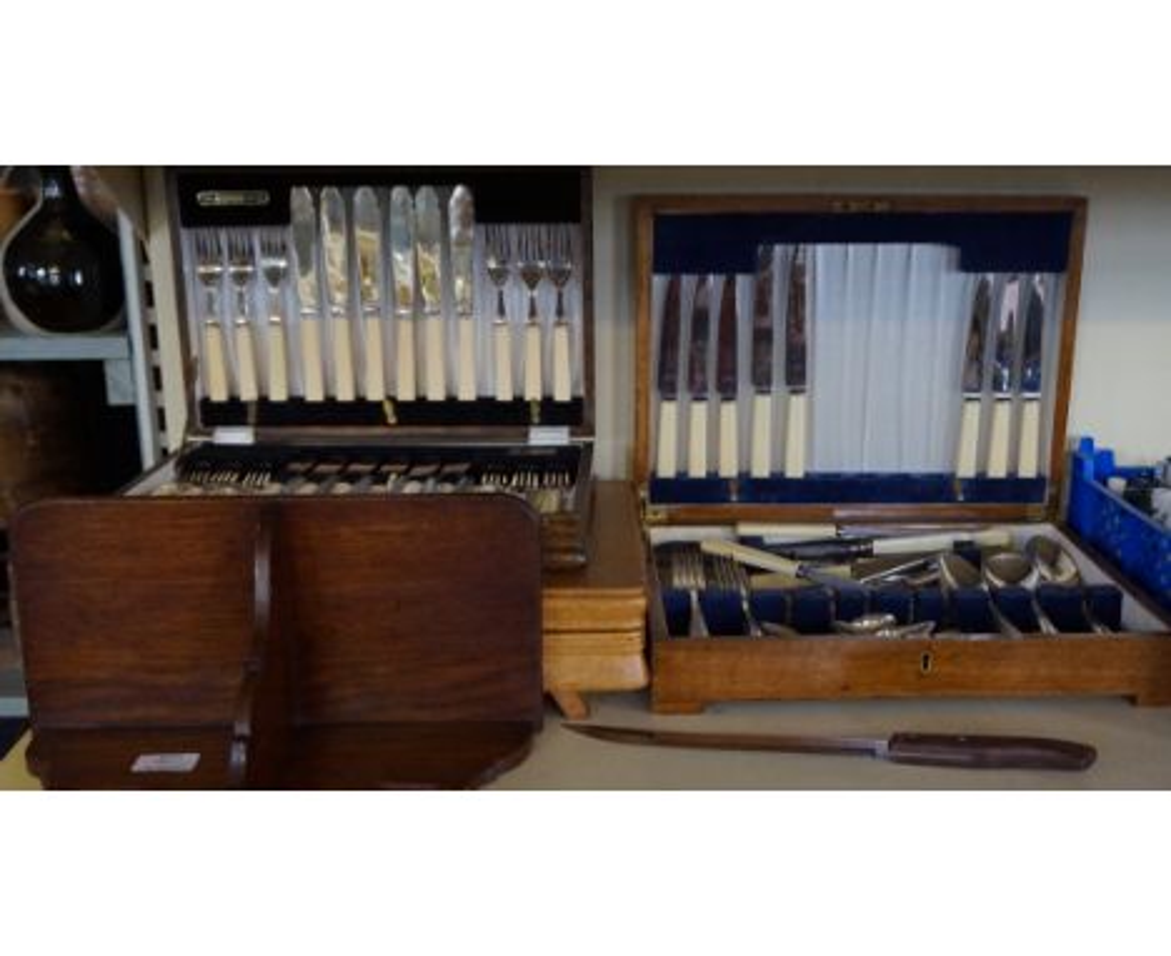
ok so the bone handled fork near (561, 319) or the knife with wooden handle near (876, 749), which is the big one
the knife with wooden handle
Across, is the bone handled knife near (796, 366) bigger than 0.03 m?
no
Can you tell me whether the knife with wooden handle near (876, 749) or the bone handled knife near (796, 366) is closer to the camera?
the knife with wooden handle
